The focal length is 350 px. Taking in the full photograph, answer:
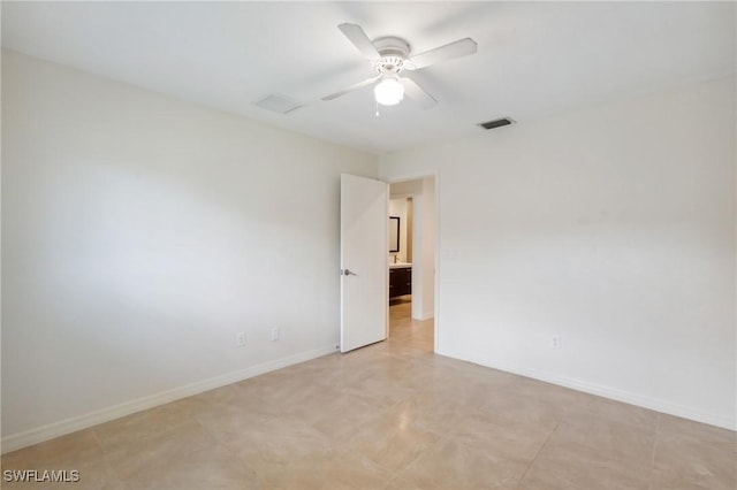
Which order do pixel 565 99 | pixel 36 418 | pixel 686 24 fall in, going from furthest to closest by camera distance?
pixel 565 99 > pixel 36 418 > pixel 686 24

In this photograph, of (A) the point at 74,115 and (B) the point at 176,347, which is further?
(B) the point at 176,347

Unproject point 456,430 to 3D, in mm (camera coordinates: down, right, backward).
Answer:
(1241, 588, -2307)

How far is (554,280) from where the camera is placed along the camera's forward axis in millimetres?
3100

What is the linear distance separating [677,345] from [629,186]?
4.03 ft

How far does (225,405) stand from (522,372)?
2640 millimetres

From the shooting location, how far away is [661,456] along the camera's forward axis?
205 cm

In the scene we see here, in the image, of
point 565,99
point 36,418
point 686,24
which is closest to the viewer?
point 686,24

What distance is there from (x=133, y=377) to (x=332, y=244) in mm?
2173

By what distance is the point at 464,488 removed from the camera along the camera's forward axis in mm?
1770

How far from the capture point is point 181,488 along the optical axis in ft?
5.82

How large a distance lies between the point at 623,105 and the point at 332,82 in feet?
7.48

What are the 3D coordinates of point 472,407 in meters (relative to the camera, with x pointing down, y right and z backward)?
(1.24, 0.79, -2.64)

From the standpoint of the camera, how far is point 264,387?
118 inches

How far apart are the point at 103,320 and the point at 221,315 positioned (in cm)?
85

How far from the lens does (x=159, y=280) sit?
2.66 meters

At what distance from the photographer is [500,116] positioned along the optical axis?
3088 millimetres

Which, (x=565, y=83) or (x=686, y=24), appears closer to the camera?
(x=686, y=24)

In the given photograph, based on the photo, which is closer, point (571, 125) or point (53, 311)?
point (53, 311)

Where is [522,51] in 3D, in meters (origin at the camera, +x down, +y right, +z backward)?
(-1.14, 0.91, -2.04)

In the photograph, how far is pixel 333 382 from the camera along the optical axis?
3100 millimetres

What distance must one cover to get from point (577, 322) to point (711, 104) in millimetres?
1837

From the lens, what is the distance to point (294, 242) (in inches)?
141
